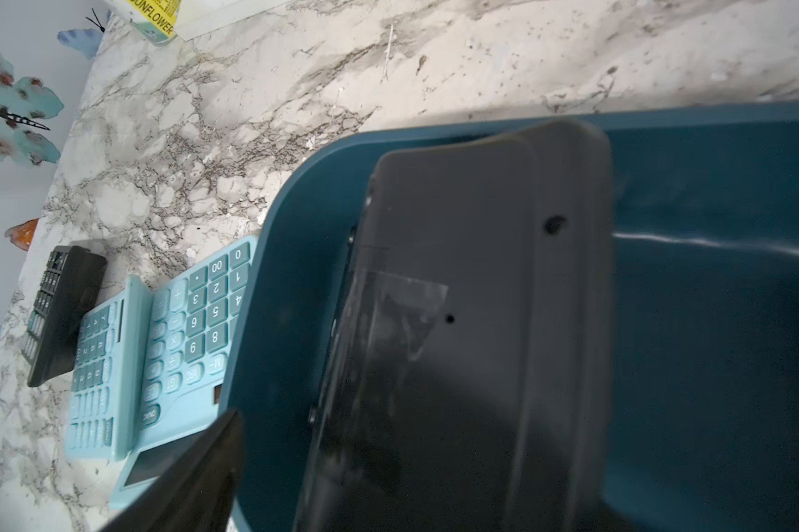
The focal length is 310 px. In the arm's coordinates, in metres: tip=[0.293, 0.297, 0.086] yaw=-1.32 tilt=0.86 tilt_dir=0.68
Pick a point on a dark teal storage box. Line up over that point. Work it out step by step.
Dark teal storage box: pixel (704, 421)
Where the gripper would land: (425, 399)
Offset right in the image ~ 0.107 m
Offset up in the image ~ -0.002 m
Image right, in the arm's axes = (cos(yaw), sin(yaw)) = (cos(-1.32), sin(-1.32)) = (0.248, -0.969)
Image up, in the arm's axes = (-sin(yaw), cos(yaw)) = (0.969, 0.248)
Move = offset right * image right + offset up * image up = 0.107 * (0.248, -0.969) + (-0.002) * (0.969, 0.248) = (0.025, -0.104) m
New position = tip + move = (0.293, 0.297) + (0.025, -0.104) = (0.318, 0.193) m
Distance to move = sqrt(0.025**2 + (-0.104)**2) = 0.107 m
Lined up before moving (within 0.02 m)? 0.107 >= 0.02, so no
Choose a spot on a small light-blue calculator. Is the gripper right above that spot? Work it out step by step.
Small light-blue calculator: pixel (143, 407)
Where the gripper would land: (425, 399)
Offset right in the image ~ -0.203 m
Offset up in the image ~ -0.015 m
Image right, in the arm's axes = (cos(yaw), sin(yaw)) = (cos(-1.32), sin(-1.32)) = (0.248, -0.969)
Image up, in the arm's axes = (-sin(yaw), cos(yaw)) = (0.969, 0.248)
Move = offset right * image right + offset up * image up = -0.203 * (0.248, -0.969) + (-0.015) * (0.969, 0.248) = (-0.065, 0.193) m
New position = tip + move = (0.293, 0.297) + (-0.065, 0.193) = (0.228, 0.490) m
Distance to move = sqrt((-0.065)**2 + 0.193**2) = 0.204 m
Lined up (within 0.02 m)? 0.204 >= 0.02, so no
